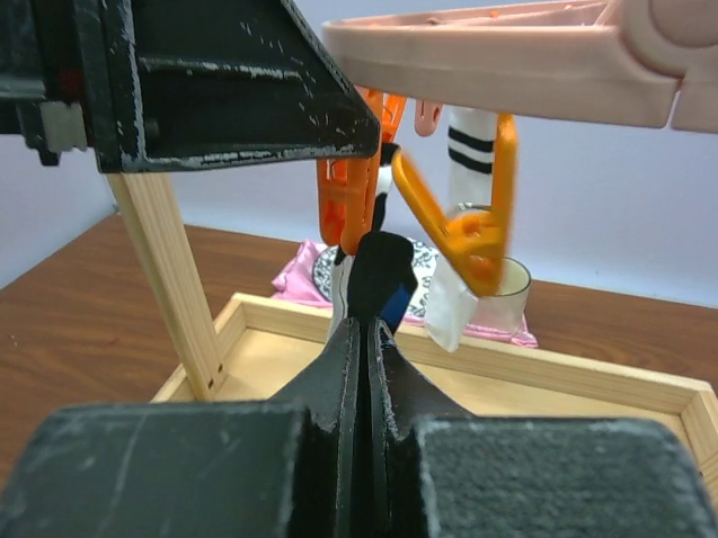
Operator: Give me the direct distance from the spot at pixel (285,490) to the dark sock near (381,275). Round it.
Robot: 0.12 m
Operator: So how far is the spot at pixel (645,144) from the spot at pixel (41,349)? Round it.
Robot: 0.85 m
Operator: which is deeper the spot at pixel (645,144) or the dark sock near (381,275)
Robot: The spot at pixel (645,144)
Operator: How far is the spot at pixel (550,171) from where the picture was taken? Round it.
Robot: 0.65 m
Operator: Give me the direct distance from the spot at pixel (649,276) to the spot at pixel (550,171). Round it.
Robot: 0.25 m
